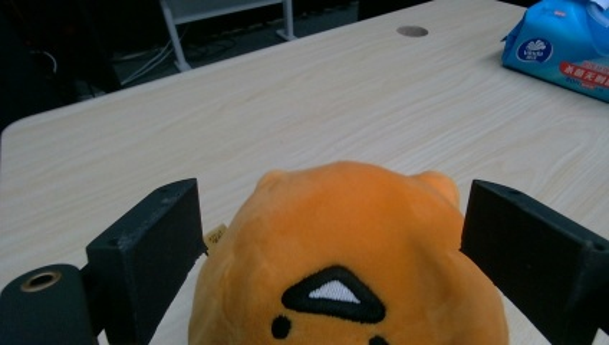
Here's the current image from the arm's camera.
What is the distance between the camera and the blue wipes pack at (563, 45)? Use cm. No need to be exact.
34
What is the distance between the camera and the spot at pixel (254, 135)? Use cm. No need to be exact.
31
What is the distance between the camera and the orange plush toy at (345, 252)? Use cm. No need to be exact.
10
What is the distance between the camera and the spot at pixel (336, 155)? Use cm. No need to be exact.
29
